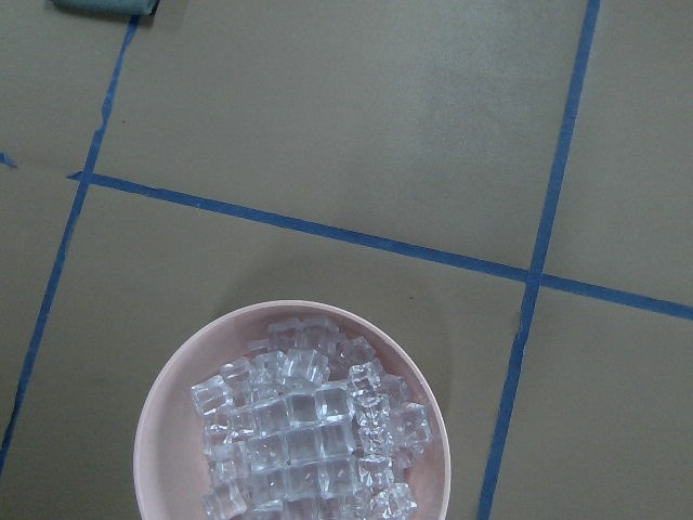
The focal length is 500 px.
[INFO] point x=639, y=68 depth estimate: 407 mm
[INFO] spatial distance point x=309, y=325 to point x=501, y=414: 168 mm
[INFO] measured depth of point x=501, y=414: 389 mm
